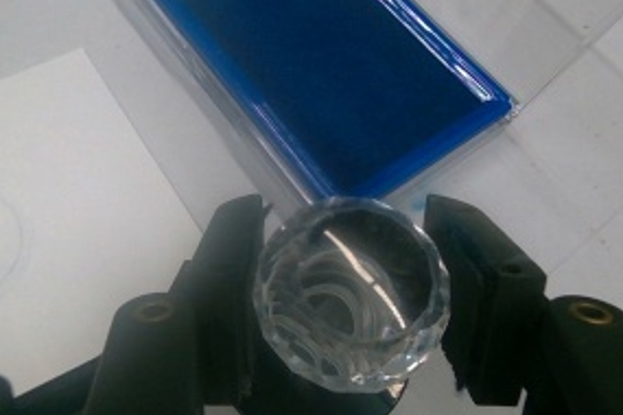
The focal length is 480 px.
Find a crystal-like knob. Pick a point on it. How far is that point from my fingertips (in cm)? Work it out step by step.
Where the fingertips would meet: pixel (342, 257), depth: about 11.2 cm
Crystal-like knob: pixel (353, 289), depth: about 8.8 cm
Ahead = object depth - fingertip depth = 8.8 - 11.2 = -2.4 cm
Right of the fingertips: about 0.0 cm
Down from the fingertips: about 0.4 cm
Distance = sqrt(ahead^2 + right^2 + down^2) = sqrt((-2.4)^2 + 0.0^2 + 0.4^2) = 2.4 cm
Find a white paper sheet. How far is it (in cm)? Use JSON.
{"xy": [18, 226], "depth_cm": 14.6}
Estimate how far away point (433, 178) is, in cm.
17.2
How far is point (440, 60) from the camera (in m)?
0.176
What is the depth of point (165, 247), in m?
0.149
